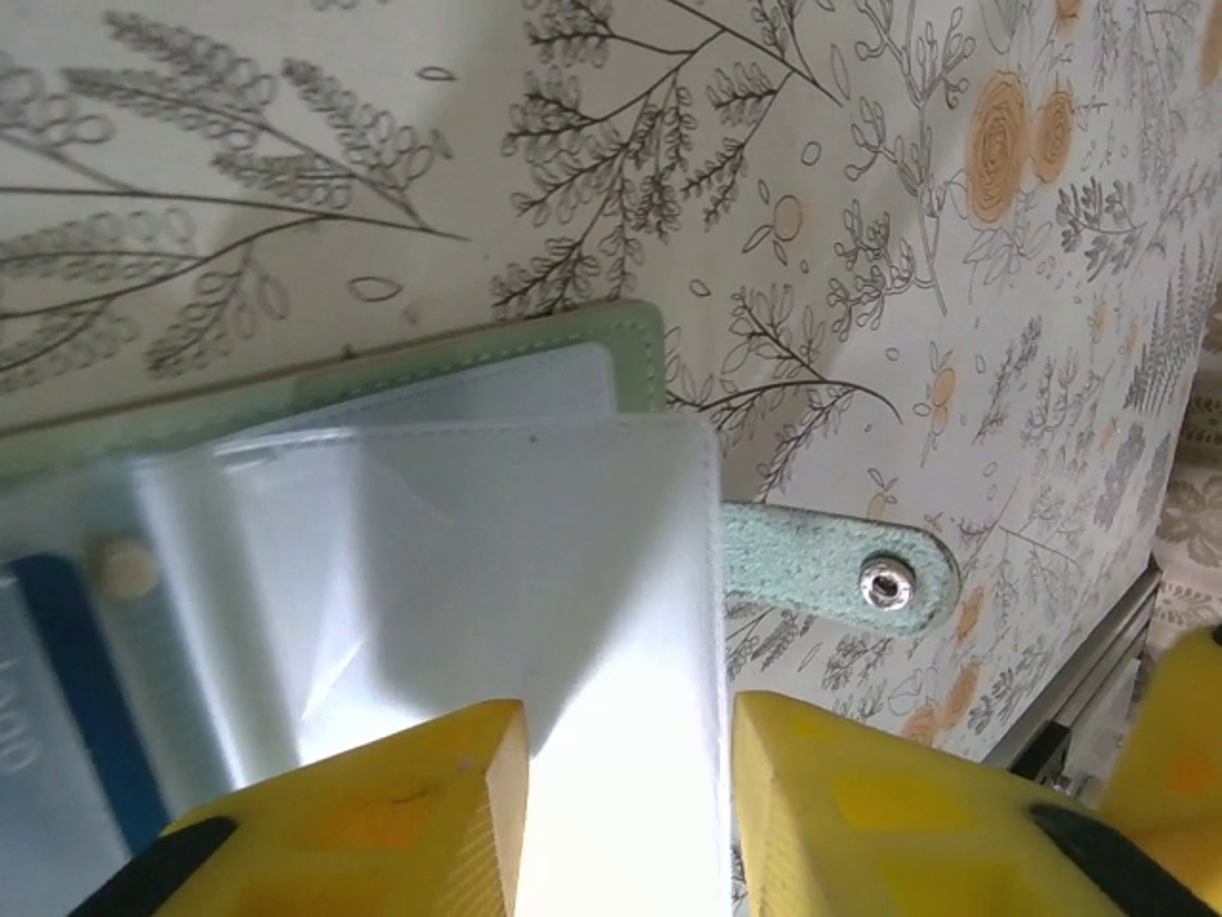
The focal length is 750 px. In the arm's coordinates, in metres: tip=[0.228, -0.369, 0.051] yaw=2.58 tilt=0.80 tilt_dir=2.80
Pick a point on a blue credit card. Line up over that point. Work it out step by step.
Blue credit card: at (54, 640)
Where the gripper would land: (557, 686)
Offset right in the picture ~ -0.052 m
Offset up in the picture ~ 0.024 m
Picture right, in the arm's axes = (cos(yaw), sin(yaw)) = (cos(2.58), sin(2.58)) = (-0.846, 0.533)
Picture up, in the arm's axes = (-sin(yaw), cos(yaw)) = (-0.533, -0.846)
Move = offset right * picture right + offset up * picture up = -0.052 * (-0.846, 0.533) + 0.024 * (-0.533, -0.846) = (0.031, -0.048) m
Target = tip + move = (0.228, -0.369) + (0.031, -0.048) = (0.259, -0.417) m
Distance to move = sqrt(0.031**2 + (-0.048)**2) = 0.057 m
Lined up already (within 0.02 m)? 0.057 >= 0.02, so no
